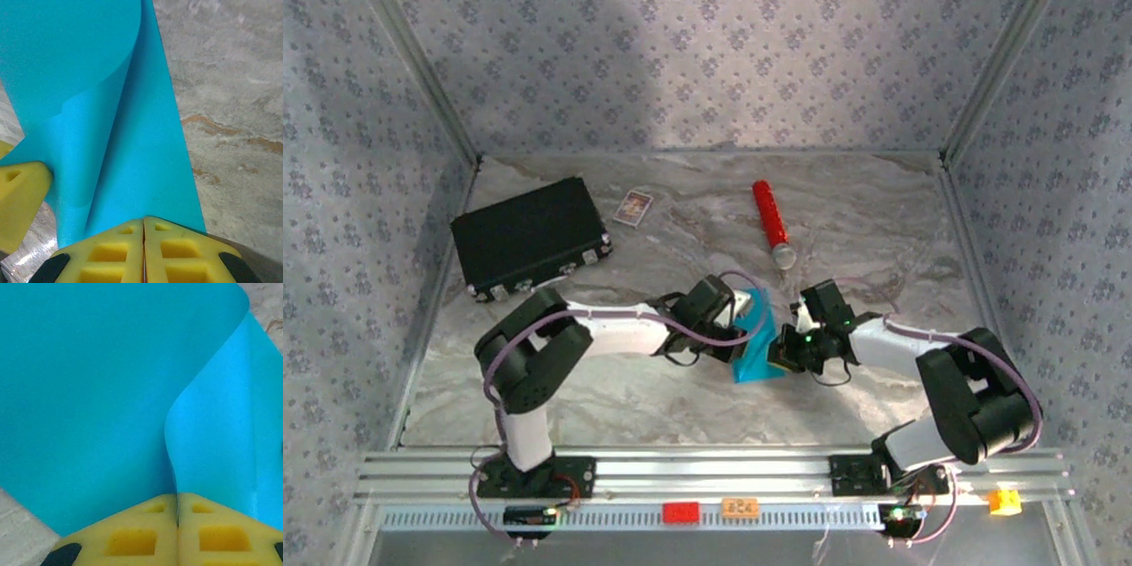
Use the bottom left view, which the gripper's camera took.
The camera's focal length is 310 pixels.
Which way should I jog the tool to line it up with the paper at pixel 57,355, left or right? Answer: left
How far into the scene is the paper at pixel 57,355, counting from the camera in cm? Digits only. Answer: 8.8
